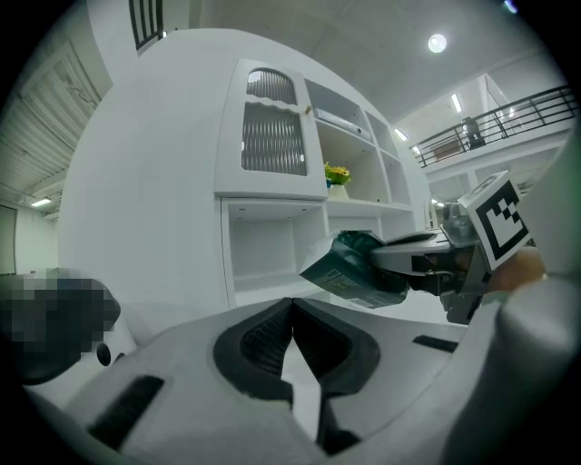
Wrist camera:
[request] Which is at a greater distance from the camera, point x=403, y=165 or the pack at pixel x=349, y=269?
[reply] From the camera's viewpoint, the farther of point x=403, y=165 and the pack at pixel x=349, y=269 is point x=403, y=165.
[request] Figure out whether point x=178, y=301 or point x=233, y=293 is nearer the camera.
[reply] Measured from the camera, the closer of point x=233, y=293 and point x=178, y=301 is point x=233, y=293.
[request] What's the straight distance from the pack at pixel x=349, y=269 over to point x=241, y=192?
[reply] The vector from the pack at pixel x=349, y=269 to point x=241, y=192 has a length of 261 millimetres.
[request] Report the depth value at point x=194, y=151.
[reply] Judging by eye, point x=194, y=151 is 458 millimetres from the camera.
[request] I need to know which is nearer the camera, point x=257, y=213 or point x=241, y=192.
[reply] The nearer to the camera, of point x=257, y=213 and point x=241, y=192, is point x=241, y=192.
